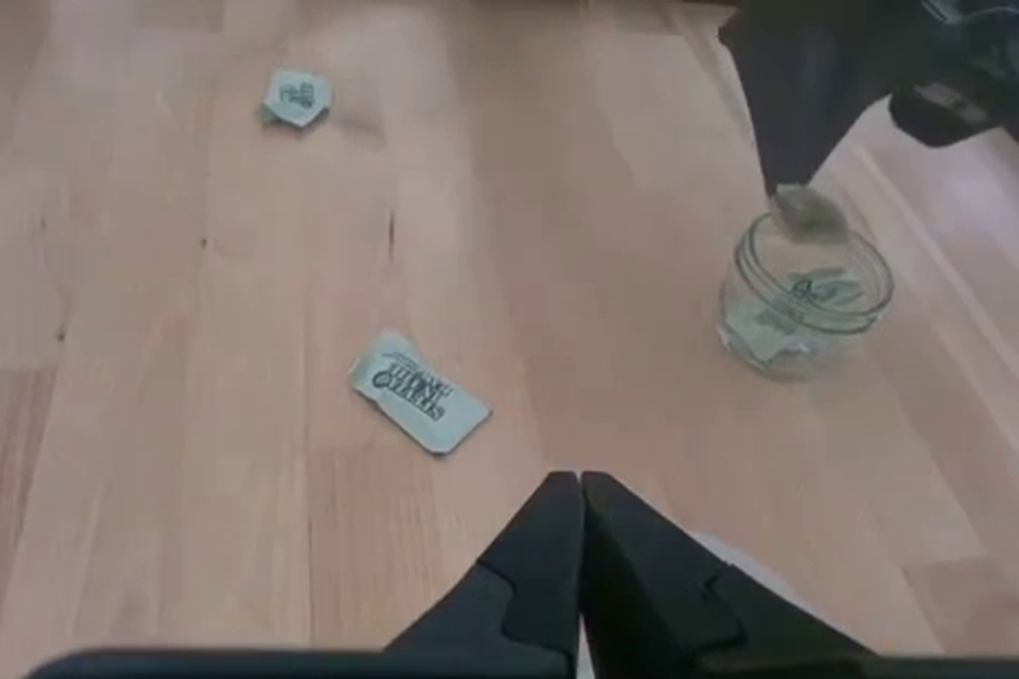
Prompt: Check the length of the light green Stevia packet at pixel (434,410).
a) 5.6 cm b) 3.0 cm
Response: a)

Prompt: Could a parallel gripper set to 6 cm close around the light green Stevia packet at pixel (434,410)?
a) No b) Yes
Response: b)

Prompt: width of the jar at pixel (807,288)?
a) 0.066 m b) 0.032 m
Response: a)

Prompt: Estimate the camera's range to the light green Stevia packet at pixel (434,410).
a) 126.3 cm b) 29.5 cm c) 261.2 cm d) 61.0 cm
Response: b)

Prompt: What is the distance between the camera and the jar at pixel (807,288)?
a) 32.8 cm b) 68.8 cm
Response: a)

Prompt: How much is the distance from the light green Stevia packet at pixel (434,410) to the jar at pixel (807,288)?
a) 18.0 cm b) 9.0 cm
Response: a)

